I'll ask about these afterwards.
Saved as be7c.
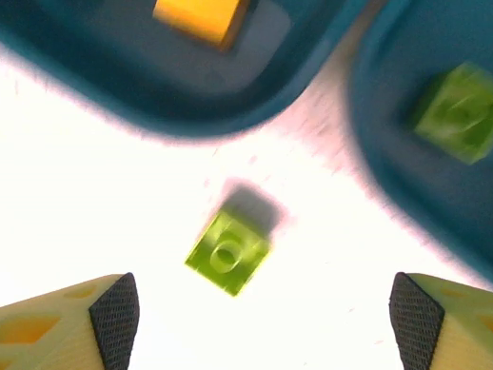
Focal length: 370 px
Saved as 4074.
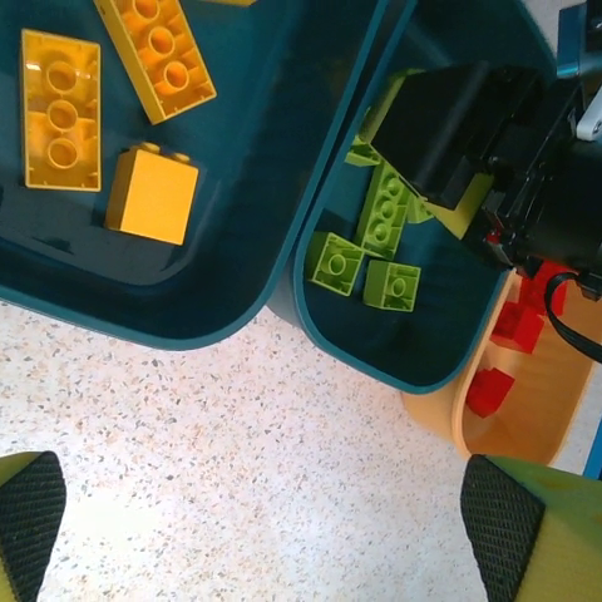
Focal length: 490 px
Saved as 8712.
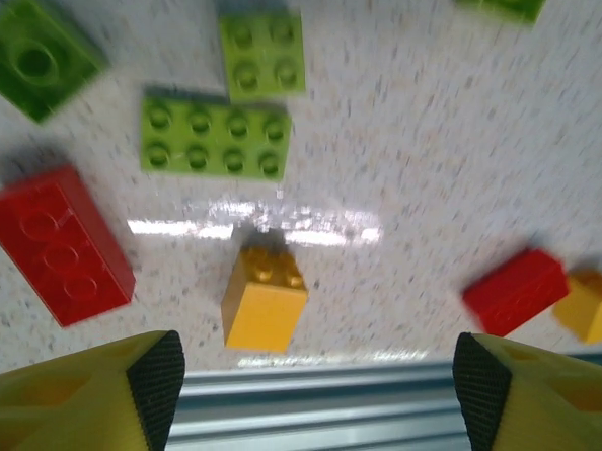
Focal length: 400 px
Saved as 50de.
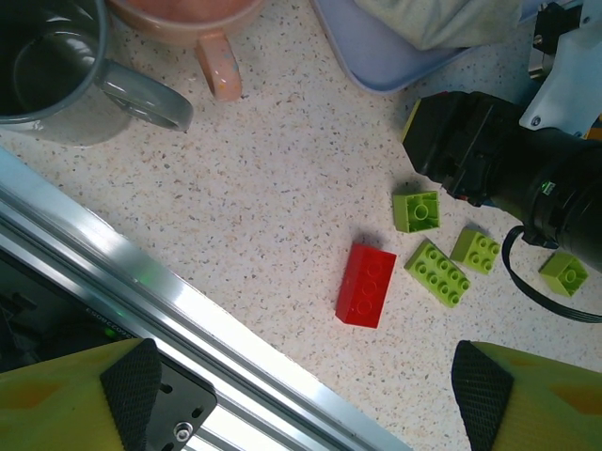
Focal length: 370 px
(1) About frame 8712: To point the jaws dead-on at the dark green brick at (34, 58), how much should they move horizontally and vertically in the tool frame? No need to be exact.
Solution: 10 cm to the left, then 6 cm up.
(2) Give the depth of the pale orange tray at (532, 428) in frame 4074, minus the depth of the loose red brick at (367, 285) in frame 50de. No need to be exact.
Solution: 13 cm.
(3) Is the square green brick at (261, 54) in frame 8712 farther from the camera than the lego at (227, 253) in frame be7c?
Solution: No.
